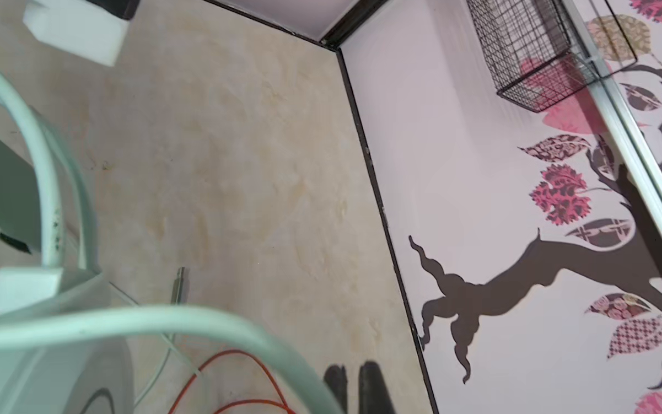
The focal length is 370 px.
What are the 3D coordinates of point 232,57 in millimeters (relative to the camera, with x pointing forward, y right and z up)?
(604, -160, 233)

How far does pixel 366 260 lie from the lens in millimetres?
661

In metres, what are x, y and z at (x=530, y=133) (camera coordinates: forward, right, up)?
(0.570, 0.321, 0.111)

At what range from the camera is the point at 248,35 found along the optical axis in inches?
25.35

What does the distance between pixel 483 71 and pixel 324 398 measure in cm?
65.8

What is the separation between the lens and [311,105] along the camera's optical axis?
69.8 cm

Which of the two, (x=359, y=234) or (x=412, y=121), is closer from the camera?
(x=359, y=234)

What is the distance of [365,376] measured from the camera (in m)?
0.090

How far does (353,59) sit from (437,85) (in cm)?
23.2

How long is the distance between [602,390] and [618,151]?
12.38 inches

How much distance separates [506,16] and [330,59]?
36.2 cm

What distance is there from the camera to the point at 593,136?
20.00 inches

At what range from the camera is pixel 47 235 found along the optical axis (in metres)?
0.125

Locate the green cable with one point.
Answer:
[182,316]

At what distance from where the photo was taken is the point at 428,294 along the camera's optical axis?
71.4 centimetres

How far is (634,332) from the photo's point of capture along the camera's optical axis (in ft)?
1.614

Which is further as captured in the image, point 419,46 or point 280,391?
point 419,46

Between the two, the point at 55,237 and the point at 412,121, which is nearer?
the point at 55,237
